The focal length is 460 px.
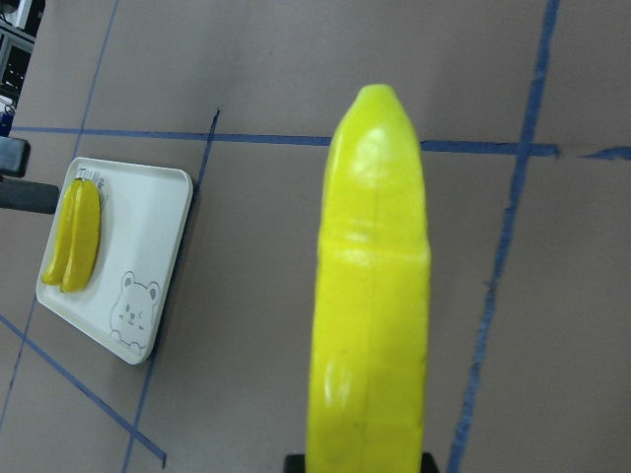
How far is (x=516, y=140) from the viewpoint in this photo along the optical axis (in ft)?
1.19

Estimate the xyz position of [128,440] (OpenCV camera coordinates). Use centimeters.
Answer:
(-24.6, 26.9, 59.4)

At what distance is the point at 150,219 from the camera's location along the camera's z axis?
659 mm

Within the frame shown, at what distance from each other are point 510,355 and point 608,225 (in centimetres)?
11.4

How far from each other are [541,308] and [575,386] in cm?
5.5

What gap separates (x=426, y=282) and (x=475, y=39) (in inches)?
13.82

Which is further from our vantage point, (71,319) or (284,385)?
(71,319)

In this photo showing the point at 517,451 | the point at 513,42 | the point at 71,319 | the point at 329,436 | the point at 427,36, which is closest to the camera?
the point at 329,436

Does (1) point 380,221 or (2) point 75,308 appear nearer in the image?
(1) point 380,221

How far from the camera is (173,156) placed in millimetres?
658

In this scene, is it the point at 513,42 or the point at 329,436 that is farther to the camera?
the point at 513,42

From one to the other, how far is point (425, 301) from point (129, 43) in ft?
2.81

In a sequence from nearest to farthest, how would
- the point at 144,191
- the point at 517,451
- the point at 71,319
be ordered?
1. the point at 517,451
2. the point at 144,191
3. the point at 71,319

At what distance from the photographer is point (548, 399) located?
315mm

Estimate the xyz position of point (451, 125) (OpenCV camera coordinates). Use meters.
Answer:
(0.118, -0.096, 0.400)

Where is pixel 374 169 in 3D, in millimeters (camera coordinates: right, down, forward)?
(16, -18, 128)

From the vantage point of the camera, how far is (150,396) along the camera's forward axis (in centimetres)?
58.4

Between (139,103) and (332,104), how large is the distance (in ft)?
1.34

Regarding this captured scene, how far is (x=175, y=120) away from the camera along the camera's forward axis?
672 mm

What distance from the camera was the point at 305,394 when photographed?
44.0 centimetres

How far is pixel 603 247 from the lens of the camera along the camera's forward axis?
31.3 cm

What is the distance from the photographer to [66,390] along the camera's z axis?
71.5 cm

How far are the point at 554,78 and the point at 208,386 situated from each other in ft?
1.51
